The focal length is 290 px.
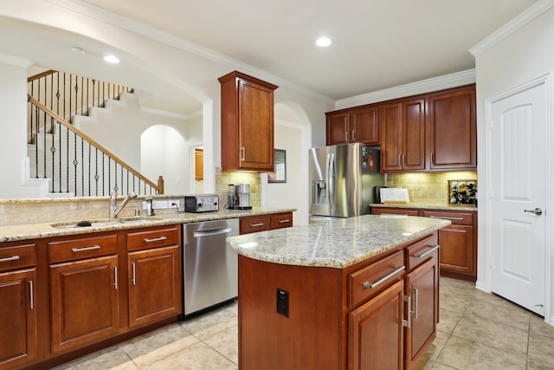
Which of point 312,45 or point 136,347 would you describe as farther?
point 312,45

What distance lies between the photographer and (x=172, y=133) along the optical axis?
727 centimetres

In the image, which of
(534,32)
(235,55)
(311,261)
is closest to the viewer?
(311,261)

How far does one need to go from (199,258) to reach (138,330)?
71 cm

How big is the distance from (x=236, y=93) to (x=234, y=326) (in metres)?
2.39

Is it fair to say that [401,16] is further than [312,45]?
No

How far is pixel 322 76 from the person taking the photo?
4.14 m

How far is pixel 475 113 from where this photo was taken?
3.59 m

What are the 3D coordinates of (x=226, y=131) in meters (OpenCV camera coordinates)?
(-0.59, -0.63, 3.42)

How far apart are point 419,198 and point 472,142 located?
1.11 m

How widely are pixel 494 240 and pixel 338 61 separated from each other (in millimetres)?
2694

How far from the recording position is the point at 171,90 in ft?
15.4

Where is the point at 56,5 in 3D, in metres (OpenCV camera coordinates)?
(-1.75, -1.43, 2.31)

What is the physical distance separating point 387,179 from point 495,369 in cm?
313

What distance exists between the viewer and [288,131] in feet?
23.0

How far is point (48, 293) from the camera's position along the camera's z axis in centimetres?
184

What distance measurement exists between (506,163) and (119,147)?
5656 mm

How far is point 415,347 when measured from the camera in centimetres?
173

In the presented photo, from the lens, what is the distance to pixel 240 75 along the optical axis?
330cm

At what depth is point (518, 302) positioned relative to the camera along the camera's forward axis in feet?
9.18

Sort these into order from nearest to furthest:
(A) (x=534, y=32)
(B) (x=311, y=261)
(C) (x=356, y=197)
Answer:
(B) (x=311, y=261) < (A) (x=534, y=32) < (C) (x=356, y=197)

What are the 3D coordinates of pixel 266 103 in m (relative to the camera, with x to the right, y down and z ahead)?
(-0.13, -1.00, 3.58)

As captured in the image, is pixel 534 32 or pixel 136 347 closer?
pixel 136 347
